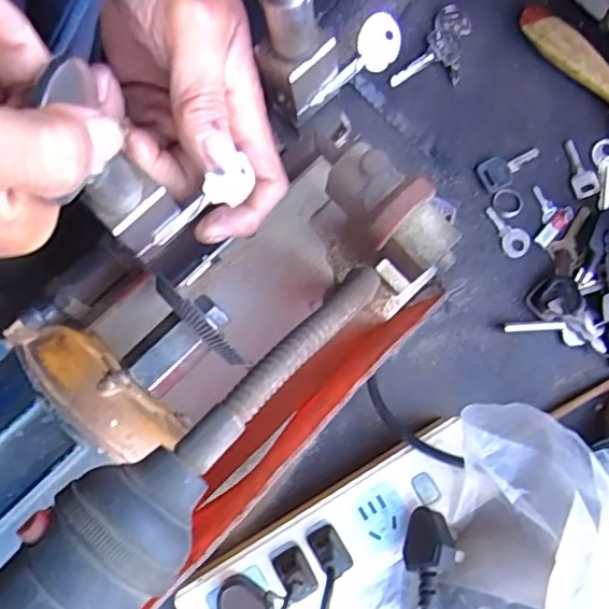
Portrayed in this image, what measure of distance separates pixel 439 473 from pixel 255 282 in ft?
0.51

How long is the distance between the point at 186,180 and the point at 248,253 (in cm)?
7.9

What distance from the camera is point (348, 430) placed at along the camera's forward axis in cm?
38.9

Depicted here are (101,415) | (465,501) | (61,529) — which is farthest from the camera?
(465,501)

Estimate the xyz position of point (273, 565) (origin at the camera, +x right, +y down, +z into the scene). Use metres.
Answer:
(-0.016, 0.146, 0.347)

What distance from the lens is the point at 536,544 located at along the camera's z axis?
0.33 m

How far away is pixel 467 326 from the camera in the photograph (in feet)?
1.31

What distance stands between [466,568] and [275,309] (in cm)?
18.1

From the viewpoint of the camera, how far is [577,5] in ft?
1.35

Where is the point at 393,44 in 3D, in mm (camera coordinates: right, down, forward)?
(44, -126, 298)

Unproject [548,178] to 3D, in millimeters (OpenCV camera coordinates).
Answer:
(169, -87, 416)

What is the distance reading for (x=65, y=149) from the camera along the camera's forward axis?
185 mm

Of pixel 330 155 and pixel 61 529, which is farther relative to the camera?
pixel 330 155

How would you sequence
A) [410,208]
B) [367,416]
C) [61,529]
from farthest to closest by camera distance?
[367,416] > [410,208] > [61,529]

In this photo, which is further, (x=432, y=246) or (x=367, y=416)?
(x=367, y=416)

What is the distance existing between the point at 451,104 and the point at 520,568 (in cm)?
29.7

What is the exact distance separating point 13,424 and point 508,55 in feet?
1.26

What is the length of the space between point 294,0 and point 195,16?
1.52 inches

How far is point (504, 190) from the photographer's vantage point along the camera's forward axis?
16.13 inches

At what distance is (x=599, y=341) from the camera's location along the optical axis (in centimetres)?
39.3

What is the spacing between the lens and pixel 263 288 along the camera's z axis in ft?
1.18

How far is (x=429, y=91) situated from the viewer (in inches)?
16.56

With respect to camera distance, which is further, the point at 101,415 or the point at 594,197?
the point at 594,197
